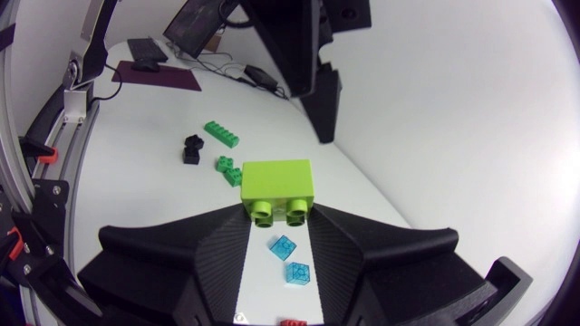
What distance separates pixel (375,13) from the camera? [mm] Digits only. 705
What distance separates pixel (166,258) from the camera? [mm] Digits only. 36
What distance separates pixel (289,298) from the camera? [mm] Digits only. 254
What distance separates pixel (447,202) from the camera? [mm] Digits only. 530
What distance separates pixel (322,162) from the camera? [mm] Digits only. 684
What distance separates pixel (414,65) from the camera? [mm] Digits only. 613
